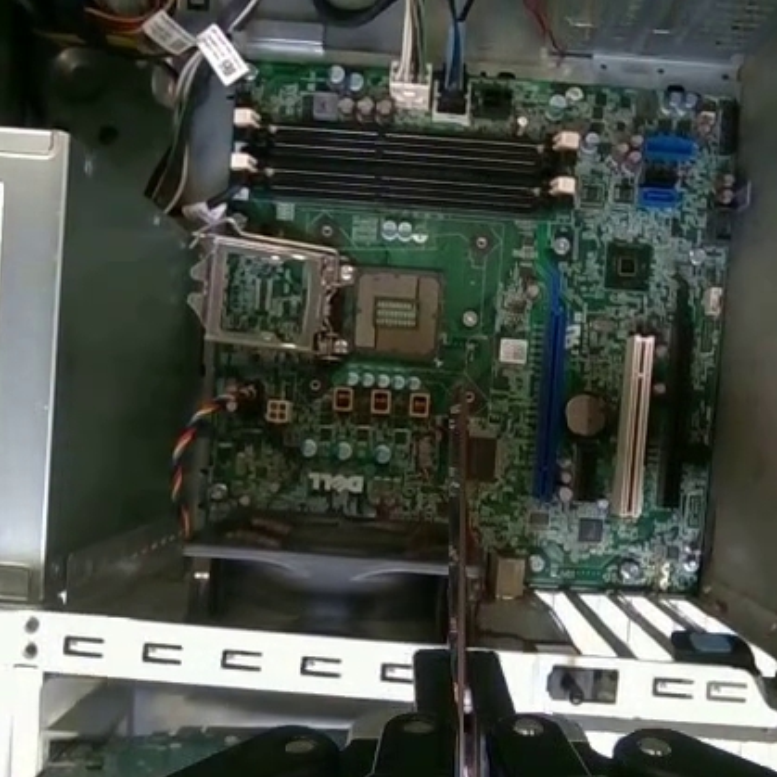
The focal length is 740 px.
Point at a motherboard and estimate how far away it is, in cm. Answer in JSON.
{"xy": [423, 329], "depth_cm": 35.2}
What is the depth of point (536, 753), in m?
0.105
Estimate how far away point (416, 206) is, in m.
0.348
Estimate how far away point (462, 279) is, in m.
0.354
